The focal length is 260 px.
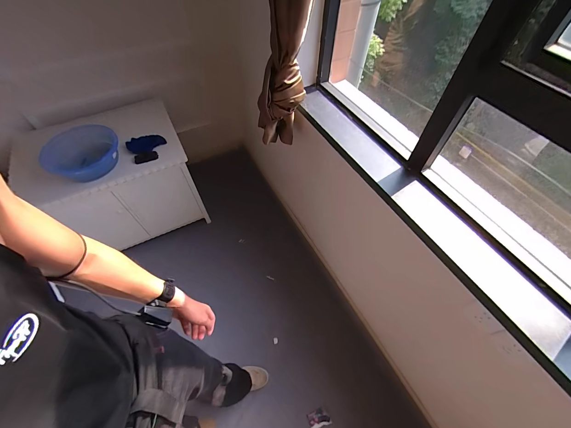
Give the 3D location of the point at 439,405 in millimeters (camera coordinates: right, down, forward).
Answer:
(659, 821, 1128)

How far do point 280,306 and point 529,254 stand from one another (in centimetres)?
121.9

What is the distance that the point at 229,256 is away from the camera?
176.5 centimetres

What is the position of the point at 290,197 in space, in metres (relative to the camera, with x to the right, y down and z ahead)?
(0.033, -0.101, 1.626)

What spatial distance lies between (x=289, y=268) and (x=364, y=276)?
46.5 centimetres

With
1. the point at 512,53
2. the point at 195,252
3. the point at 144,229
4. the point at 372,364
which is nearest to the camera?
the point at 512,53

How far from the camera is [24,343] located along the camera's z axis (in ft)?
0.777

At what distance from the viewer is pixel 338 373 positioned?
4.514 feet

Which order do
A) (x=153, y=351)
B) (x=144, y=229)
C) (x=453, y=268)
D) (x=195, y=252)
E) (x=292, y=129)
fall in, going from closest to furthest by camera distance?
(x=153, y=351)
(x=453, y=268)
(x=292, y=129)
(x=144, y=229)
(x=195, y=252)

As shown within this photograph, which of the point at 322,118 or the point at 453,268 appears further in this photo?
the point at 322,118

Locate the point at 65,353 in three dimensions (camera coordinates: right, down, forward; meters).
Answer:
(-0.242, 0.154, 0.290)

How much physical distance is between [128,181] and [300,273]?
3.551ft

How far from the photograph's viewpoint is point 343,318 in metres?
1.505

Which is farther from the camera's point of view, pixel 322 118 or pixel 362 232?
pixel 362 232

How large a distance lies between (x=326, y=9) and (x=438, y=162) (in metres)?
0.674

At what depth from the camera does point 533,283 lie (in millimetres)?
675

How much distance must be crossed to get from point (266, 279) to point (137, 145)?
105.0 cm

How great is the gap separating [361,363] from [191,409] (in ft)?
2.767

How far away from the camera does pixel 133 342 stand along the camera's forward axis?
0.444 m

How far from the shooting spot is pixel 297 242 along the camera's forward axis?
170.1cm

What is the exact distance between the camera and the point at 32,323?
0.243 metres

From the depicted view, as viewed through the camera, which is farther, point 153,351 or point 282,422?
point 282,422

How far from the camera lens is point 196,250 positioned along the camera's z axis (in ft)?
5.868
